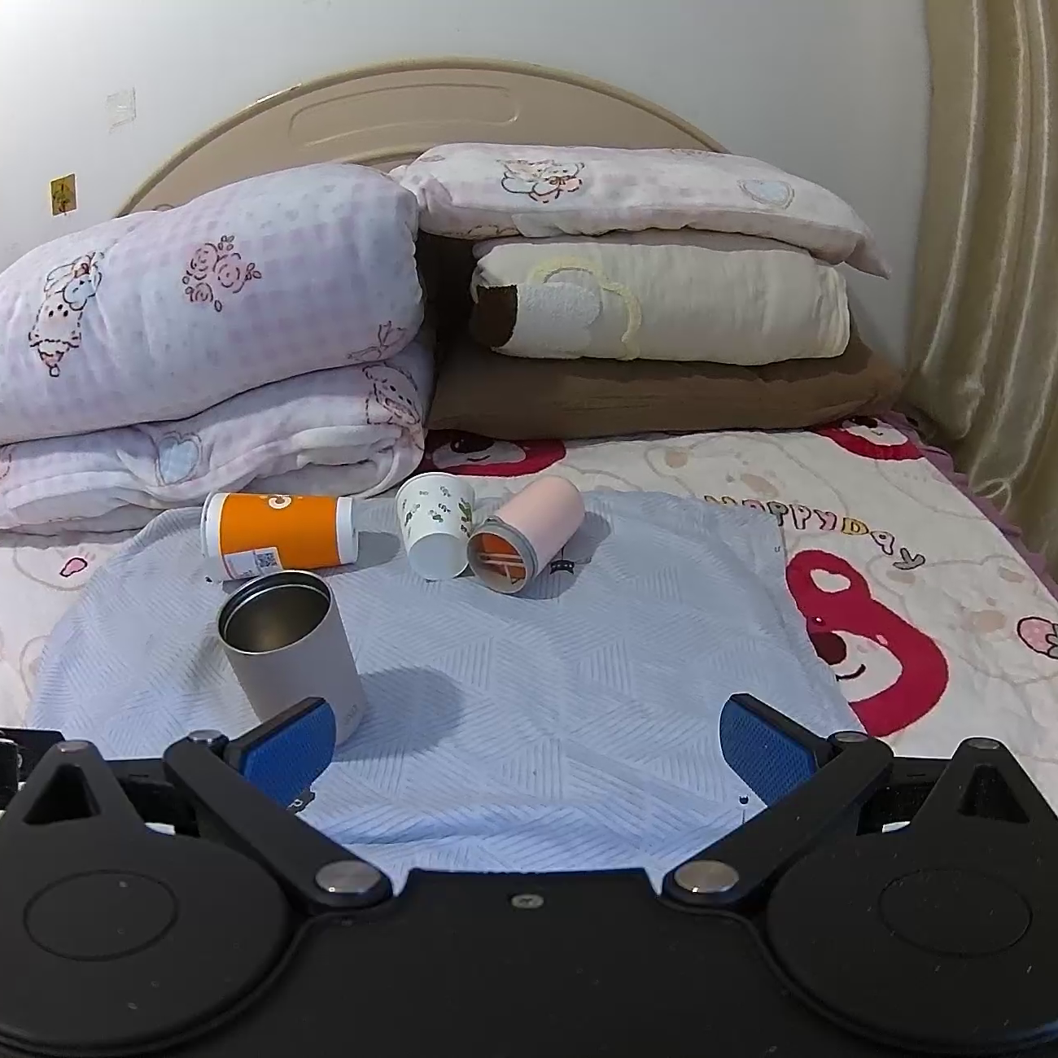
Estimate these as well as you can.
Question: Suppose the orange-and-white cup near (250, 534) gets bumped leftward in the photo. Does that move it toward the centre?
Answer: no

Question: Sweeping the orange-and-white cup near (250, 534) farther from the small white leaf-print cup near (431, 501): fingers go on which side of the orange-and-white cup near (250, 534), left or right, in the camera view?
Answer: right

